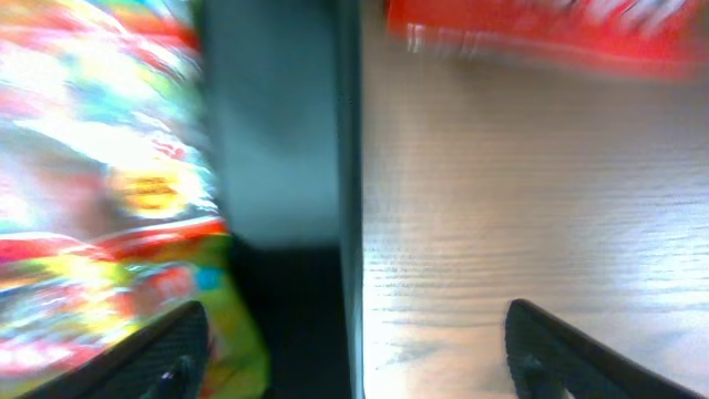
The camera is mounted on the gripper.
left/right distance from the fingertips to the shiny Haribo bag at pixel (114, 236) Maybe 0.087 m left.
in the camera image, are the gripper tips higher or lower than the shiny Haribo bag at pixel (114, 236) The gripper tips are lower in the camera image.
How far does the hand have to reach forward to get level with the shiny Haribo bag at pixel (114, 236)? 0.041 m along the approach axis.
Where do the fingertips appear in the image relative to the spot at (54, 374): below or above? The fingertips appear above the spot at (54, 374) in the image.
